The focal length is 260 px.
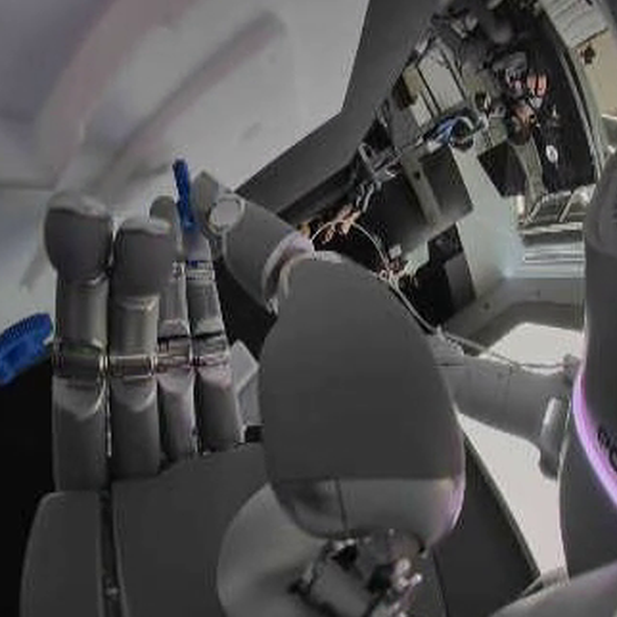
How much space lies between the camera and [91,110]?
5.1 centimetres

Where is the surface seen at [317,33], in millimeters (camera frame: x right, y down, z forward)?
(11, -103, 97)

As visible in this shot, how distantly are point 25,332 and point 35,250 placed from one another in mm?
98

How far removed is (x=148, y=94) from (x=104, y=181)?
0.04 meters

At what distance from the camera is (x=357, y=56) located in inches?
6.06

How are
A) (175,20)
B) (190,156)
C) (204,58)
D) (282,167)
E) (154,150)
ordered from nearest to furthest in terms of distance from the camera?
(175,20)
(204,58)
(154,150)
(190,156)
(282,167)

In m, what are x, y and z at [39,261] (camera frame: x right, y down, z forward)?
(-0.141, -0.020, 0.085)

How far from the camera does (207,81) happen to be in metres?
0.08

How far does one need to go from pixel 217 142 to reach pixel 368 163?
1136 mm

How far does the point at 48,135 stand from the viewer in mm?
43

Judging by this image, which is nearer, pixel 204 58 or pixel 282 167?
pixel 204 58

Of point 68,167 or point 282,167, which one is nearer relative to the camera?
point 68,167

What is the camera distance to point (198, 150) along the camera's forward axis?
122 mm

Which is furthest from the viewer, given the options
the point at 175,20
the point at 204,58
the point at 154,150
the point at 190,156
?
the point at 190,156

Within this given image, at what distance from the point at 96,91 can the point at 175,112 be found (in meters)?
0.04

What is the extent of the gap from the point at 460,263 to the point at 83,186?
3993 mm

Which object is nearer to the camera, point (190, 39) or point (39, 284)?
point (190, 39)

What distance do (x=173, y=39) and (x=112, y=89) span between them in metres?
0.02

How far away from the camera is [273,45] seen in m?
0.09

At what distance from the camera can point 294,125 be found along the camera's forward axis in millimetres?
185

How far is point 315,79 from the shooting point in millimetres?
137

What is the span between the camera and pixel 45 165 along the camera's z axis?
0.05 m

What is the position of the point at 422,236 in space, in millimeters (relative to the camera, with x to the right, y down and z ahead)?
(607, -289, 1302)
